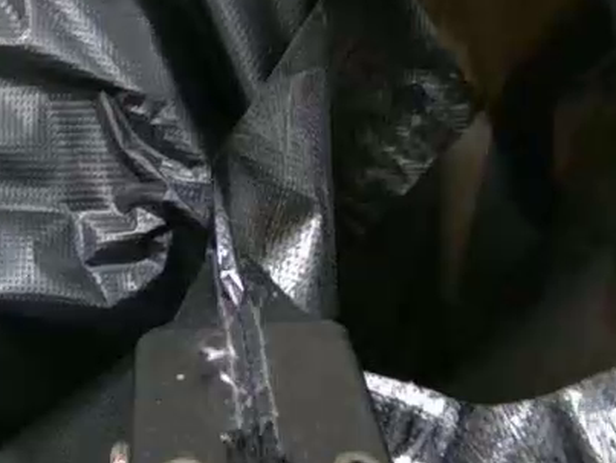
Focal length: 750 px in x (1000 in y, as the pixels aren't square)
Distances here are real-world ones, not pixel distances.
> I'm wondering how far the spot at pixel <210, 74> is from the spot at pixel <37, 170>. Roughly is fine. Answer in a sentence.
distance from the spot at pixel <37, 170> to the spot at pixel <210, 74> is roughly 4 cm
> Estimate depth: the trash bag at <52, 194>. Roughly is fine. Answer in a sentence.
The distance between the lens and the trash bag at <52, 194> is 13 cm.
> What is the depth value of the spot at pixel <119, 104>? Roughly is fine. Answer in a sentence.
The distance from the camera to the spot at pixel <119, 104> is 14 cm.
